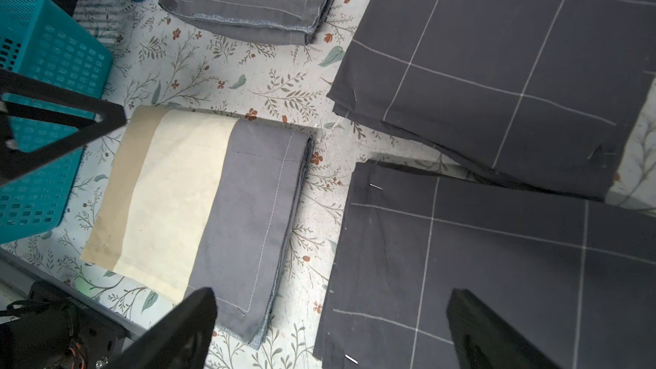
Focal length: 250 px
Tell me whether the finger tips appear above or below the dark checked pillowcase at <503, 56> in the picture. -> below
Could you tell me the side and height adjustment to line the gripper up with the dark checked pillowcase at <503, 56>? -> right: 14.6 cm / up: 6.7 cm
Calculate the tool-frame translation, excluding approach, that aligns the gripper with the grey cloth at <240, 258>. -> left: 10.2 cm / down: 11.7 cm
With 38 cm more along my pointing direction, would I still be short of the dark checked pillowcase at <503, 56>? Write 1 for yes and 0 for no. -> 0
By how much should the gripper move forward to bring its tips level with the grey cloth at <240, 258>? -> 13.0 cm
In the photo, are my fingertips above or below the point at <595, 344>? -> above
